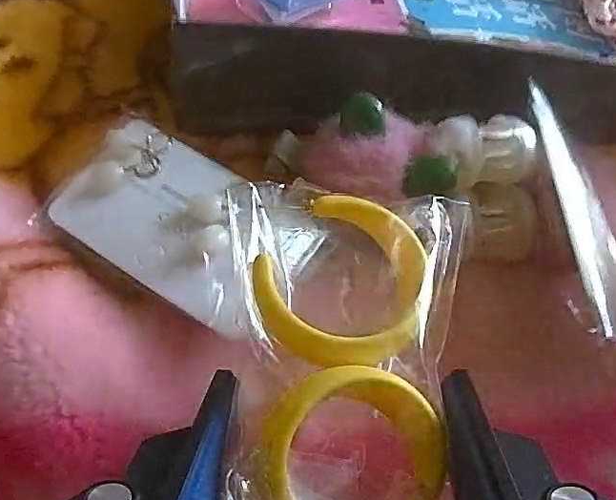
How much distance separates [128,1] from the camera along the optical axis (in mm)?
228

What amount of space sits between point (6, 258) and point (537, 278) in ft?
0.493

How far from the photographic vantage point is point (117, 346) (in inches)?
5.17

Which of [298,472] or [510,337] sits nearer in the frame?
[298,472]

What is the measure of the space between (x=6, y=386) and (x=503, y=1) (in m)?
0.275

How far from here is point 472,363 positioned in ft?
0.497

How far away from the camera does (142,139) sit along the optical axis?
15.8 cm

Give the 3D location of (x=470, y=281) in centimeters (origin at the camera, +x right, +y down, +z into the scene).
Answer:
(4.7, 0.9, 16.7)

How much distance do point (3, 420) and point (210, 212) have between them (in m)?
0.073

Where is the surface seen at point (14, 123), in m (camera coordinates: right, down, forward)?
(-0.095, -0.040, 0.170)

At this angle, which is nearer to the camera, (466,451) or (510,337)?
(466,451)

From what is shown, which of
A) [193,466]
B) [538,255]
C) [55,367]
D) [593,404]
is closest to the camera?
[193,466]

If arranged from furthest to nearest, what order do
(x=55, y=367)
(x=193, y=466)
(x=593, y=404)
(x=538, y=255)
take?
(x=538, y=255) > (x=593, y=404) > (x=55, y=367) > (x=193, y=466)

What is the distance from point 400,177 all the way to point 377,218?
0.037m

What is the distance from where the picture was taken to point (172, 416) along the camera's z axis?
0.127m

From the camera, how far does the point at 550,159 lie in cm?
15.8

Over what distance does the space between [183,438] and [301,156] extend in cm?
9.7

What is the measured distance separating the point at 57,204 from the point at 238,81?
6.3 centimetres

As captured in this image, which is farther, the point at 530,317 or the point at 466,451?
the point at 530,317

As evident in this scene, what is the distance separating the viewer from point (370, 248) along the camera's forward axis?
122mm

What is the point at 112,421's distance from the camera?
0.389ft

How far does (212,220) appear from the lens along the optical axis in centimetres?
14.9

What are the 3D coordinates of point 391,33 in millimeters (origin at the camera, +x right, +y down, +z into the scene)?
(24, -62, 161)
